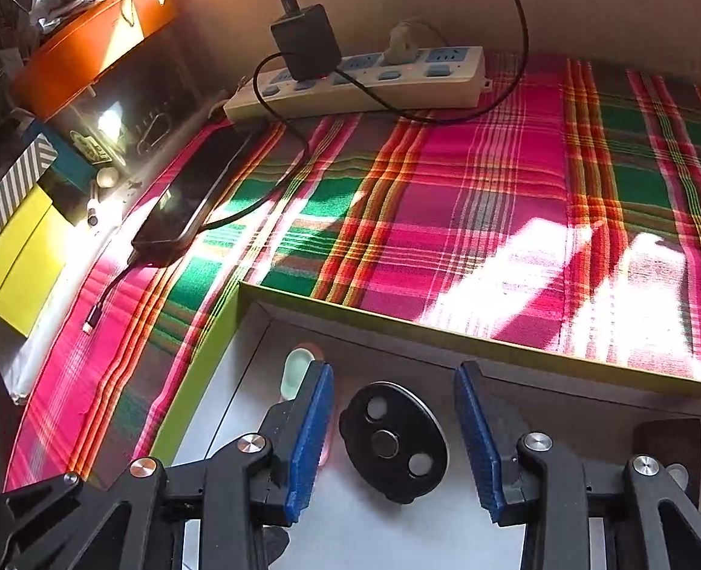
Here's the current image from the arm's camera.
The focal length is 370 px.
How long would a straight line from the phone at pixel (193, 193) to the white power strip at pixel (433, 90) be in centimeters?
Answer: 20.6
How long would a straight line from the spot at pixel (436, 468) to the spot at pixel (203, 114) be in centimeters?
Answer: 49.2
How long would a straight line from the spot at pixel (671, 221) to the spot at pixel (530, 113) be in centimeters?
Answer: 13.3
